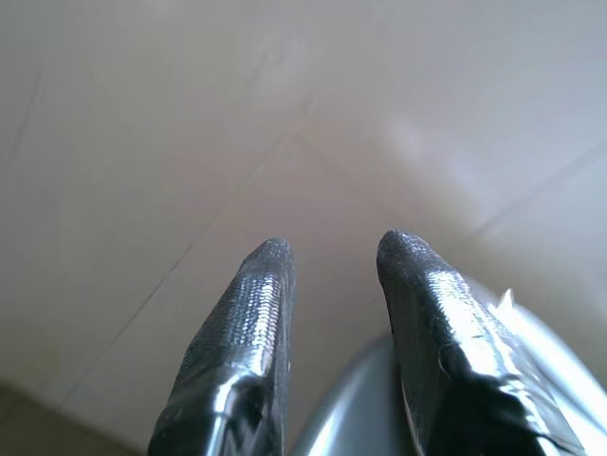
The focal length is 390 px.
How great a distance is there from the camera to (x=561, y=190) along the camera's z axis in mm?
358

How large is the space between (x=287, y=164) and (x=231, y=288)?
12.56 inches

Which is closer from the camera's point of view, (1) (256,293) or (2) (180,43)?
(1) (256,293)

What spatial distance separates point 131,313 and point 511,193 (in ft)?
1.658

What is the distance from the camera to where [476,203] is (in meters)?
0.378

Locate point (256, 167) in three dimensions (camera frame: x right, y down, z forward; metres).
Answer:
(-0.048, -0.057, 0.392)

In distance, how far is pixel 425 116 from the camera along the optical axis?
33.9 cm

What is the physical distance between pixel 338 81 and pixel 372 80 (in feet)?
0.096

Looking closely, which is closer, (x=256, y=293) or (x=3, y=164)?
(x=256, y=293)

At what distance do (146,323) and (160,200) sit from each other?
0.713ft

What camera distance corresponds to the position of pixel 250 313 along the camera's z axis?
0.066 meters

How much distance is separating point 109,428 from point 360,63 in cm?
90.5

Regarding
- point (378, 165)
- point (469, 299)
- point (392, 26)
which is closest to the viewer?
point (469, 299)

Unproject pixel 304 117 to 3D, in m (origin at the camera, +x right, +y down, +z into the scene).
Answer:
(0.001, -0.098, 0.356)

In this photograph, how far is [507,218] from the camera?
1.254 ft

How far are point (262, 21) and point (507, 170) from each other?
10.06 inches

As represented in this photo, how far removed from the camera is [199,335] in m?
0.066

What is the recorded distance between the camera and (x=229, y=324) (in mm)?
64

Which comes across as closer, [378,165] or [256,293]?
[256,293]

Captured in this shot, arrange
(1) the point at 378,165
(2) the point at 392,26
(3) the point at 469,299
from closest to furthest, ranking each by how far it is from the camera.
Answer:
(3) the point at 469,299 → (2) the point at 392,26 → (1) the point at 378,165

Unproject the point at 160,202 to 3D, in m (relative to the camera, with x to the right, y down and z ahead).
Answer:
(-0.162, -0.023, 0.436)

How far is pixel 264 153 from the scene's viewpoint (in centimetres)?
38.2

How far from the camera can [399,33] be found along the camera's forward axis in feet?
1.004
